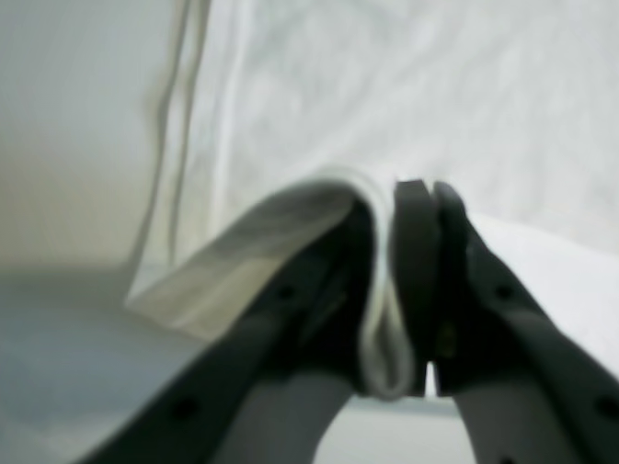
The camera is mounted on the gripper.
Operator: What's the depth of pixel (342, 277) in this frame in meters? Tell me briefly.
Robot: Looking through the camera, pixel (342, 277) is about 0.093 meters away.
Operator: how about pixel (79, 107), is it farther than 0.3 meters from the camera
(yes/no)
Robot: no
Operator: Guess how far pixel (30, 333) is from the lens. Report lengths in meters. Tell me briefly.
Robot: From where the picture was taken, pixel (30, 333) is about 0.226 meters away.
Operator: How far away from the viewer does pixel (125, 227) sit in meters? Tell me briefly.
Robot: The depth of pixel (125, 227) is 0.238 meters.
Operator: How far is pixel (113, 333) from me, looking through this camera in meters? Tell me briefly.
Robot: Pixel (113, 333) lies at roughly 0.225 meters from the camera.
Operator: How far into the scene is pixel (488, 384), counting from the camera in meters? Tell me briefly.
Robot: In camera coordinates, pixel (488, 384) has a depth of 0.081 meters.
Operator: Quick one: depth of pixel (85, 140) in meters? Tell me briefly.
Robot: The range from the camera to pixel (85, 140) is 0.249 meters.
